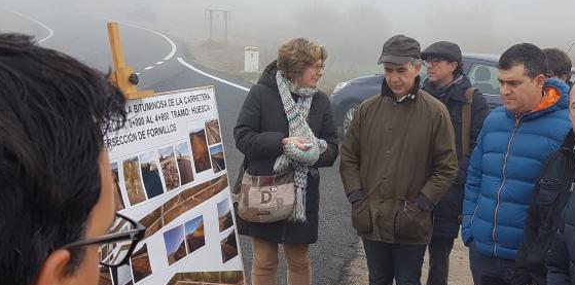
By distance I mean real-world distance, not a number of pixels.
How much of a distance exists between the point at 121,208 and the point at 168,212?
1.08 ft

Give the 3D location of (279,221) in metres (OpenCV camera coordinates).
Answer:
(-0.05, 0.51, 3.97)

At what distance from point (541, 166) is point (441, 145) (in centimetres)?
69

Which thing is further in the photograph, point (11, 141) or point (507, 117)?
point (507, 117)

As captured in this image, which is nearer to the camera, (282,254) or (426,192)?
(426,192)

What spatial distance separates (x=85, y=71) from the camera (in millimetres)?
971

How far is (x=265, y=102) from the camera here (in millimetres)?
4000

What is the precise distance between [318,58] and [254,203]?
1016 millimetres

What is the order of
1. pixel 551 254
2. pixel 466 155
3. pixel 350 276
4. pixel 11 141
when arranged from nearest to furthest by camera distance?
pixel 11 141
pixel 551 254
pixel 466 155
pixel 350 276

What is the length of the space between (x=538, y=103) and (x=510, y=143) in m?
0.27

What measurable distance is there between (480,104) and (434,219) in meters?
0.97

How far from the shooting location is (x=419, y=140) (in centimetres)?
370

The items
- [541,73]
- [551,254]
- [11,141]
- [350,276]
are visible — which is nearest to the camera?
[11,141]

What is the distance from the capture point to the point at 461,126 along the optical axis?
4498mm

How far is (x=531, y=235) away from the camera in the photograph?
2954 millimetres

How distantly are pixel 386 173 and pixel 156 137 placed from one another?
1605 millimetres

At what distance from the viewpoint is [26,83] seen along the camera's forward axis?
2.87 feet

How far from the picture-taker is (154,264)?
258 centimetres

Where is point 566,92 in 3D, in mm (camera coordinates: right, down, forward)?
(1515, -274, 3332)

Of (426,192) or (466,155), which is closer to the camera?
(426,192)

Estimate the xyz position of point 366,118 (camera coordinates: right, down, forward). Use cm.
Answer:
(50, -15, 390)

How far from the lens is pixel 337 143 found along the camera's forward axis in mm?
4275

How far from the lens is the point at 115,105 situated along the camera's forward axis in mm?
1058
